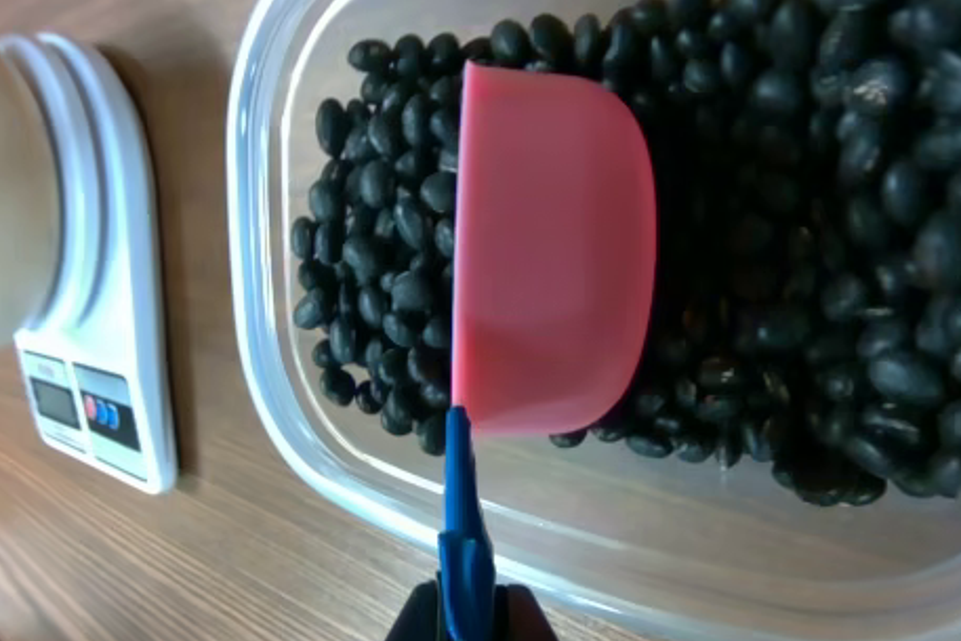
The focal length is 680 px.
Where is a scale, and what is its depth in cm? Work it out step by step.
Location: (93, 339)
Endpoints: (65, 38), (101, 469)
Size in the image = √((101 - 65)² + (469 - 38)²) = 433 px
Real size ≈ 21.4 cm
Distance = focal length · real size / size in the image = 680 · 21.4 / 433 = 33.6 cm
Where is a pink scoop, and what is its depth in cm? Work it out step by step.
Location: (556, 194)
Endpoints: (457, 249), (655, 256)
Size in the image = √((655 - 457)² + (256 - 249)²) = 198 px
Real size ≈ 3.7 cm
Distance = focal length · real size / size in the image = 680 · 3.7 / 198 = 12.7 cm
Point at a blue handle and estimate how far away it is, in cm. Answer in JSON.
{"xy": [463, 541], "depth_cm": 8.5}
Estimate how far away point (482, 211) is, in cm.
11.5
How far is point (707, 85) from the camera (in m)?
0.123
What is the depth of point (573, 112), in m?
0.119
